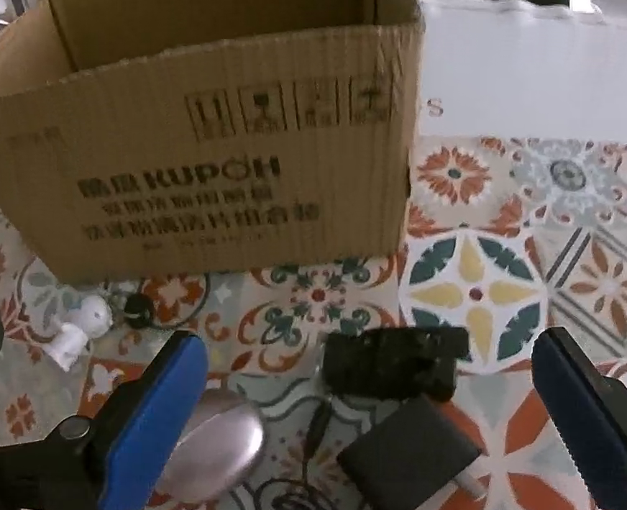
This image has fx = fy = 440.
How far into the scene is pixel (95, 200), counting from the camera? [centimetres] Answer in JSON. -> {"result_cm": 20.5}
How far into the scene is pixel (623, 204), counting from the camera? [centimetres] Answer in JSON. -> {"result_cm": 26.9}
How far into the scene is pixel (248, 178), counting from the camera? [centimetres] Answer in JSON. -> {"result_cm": 19.9}
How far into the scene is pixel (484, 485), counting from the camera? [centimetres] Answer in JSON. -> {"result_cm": 18.4}
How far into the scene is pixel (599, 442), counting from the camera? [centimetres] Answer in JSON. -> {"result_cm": 6.8}
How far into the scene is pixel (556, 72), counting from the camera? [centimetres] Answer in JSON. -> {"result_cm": 37.4}
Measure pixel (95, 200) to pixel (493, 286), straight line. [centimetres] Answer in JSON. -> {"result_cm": 22.5}
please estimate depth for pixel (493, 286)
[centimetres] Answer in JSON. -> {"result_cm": 24.6}
